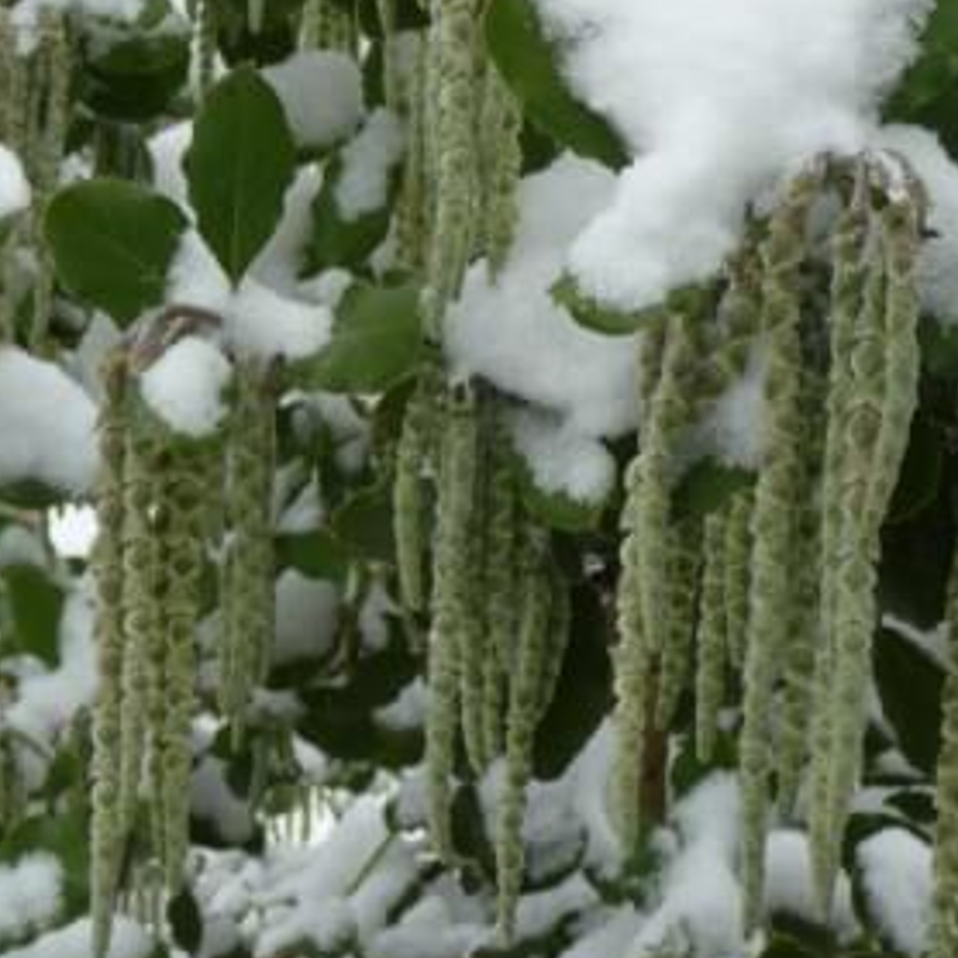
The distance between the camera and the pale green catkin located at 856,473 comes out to 80.2 cm.
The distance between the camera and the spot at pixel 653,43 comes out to 88.5 cm.
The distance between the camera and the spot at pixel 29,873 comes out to 115.0 cm.
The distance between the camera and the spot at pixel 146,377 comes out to 97.6 cm.
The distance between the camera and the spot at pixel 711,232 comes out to 84.6 cm.
